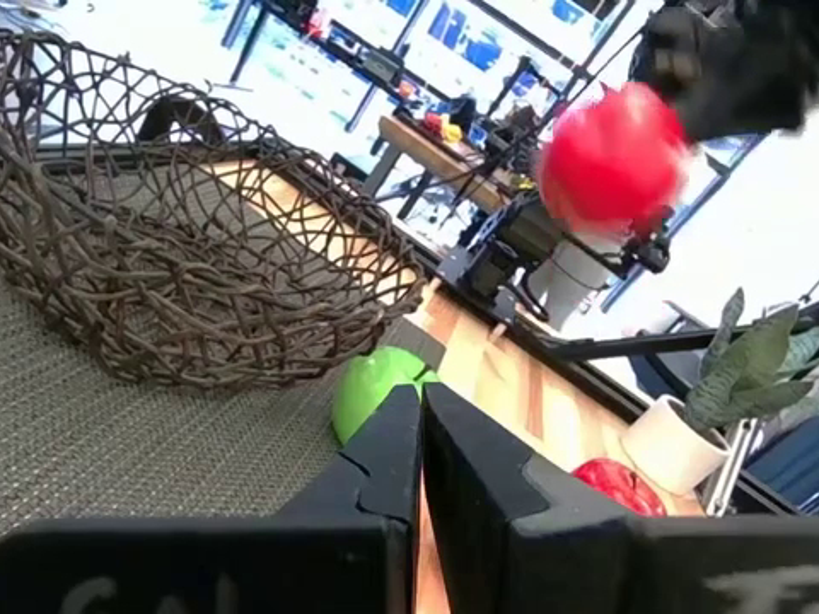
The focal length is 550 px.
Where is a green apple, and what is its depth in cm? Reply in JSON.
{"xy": [383, 369], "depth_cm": 36.3}
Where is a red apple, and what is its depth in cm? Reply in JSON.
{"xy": [625, 485], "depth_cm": 41.0}
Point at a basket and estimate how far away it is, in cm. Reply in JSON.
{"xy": [188, 244], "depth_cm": 47.9}
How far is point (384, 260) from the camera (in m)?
0.471
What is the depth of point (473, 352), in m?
0.648
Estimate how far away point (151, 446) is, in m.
0.294
